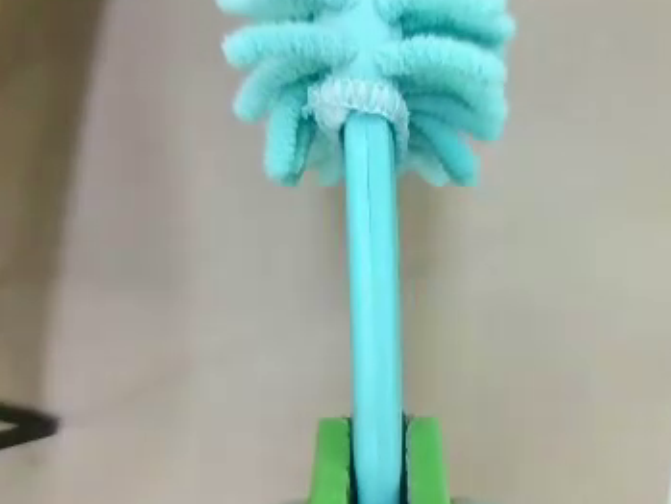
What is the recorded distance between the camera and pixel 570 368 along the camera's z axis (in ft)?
1.33

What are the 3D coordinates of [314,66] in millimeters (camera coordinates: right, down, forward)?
(-4, -36, 131)

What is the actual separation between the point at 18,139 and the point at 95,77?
70mm

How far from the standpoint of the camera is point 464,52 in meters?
0.13

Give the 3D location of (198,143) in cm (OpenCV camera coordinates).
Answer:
(-8.7, -6.9, 43.7)

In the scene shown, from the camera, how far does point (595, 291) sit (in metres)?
0.41

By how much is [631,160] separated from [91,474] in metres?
0.40

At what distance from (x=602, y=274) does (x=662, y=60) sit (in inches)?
6.04

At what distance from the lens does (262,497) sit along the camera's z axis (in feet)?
1.34

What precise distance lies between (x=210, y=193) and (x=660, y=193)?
287 millimetres

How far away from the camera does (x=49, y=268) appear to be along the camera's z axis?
43.5 centimetres

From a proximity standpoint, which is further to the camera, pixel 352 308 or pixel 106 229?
pixel 106 229

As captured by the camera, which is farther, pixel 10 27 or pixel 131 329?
pixel 10 27

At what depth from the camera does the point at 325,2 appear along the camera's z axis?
0.13 metres

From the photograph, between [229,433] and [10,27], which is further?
[10,27]

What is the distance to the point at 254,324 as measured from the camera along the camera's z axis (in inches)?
16.58

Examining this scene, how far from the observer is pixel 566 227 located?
415mm

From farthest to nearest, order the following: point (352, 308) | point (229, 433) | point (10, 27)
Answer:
point (10, 27), point (229, 433), point (352, 308)

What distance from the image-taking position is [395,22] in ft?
0.43

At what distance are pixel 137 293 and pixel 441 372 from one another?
0.20 metres

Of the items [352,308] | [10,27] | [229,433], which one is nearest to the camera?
[352,308]

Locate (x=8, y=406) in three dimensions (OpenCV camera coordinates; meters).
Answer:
(-0.219, 0.103, 0.425)

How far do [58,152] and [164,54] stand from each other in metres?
0.10
